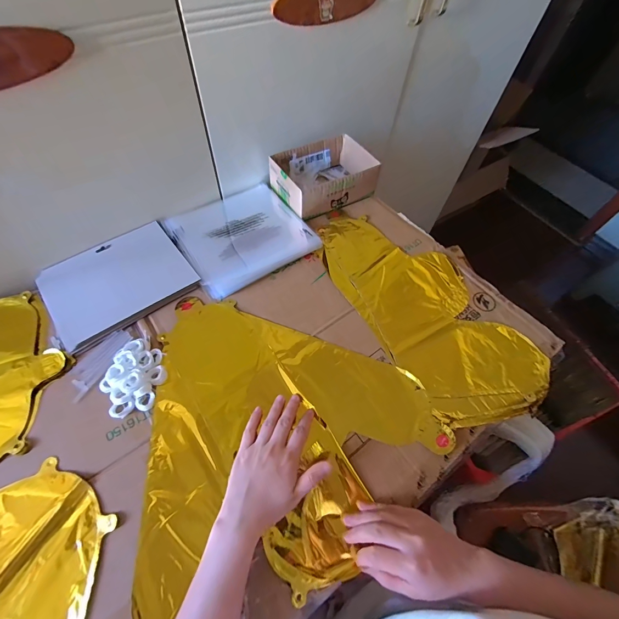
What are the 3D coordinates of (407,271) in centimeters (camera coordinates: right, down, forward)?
(17.1, -6.6, 54.7)

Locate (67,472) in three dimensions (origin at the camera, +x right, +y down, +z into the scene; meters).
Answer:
(-0.283, 0.190, 0.366)

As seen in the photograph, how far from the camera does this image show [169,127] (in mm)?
633

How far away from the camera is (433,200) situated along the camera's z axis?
145.6 cm

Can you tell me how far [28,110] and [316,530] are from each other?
0.723 meters

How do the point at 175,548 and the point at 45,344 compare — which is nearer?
the point at 175,548

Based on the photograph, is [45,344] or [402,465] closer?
[402,465]

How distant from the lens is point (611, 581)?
63.1cm

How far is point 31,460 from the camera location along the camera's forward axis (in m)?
0.374

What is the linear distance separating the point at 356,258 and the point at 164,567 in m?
0.492

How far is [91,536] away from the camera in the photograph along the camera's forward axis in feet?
1.109

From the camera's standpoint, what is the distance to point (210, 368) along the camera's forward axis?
0.438 m

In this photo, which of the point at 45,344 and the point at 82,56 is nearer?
the point at 45,344

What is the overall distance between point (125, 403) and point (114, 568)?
6.78 inches

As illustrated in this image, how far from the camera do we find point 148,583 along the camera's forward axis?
0.320 metres

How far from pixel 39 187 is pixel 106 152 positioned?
130 mm

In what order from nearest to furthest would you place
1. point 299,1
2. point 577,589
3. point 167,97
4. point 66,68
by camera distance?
point 577,589, point 299,1, point 66,68, point 167,97

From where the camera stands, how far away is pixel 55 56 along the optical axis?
0.340 metres

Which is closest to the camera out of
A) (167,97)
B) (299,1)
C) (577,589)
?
(577,589)

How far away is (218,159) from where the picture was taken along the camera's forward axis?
657 millimetres

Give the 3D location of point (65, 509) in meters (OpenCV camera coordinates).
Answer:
(-0.272, 0.223, 0.348)

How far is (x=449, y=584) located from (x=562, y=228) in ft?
8.011

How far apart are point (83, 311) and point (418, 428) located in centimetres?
52.8
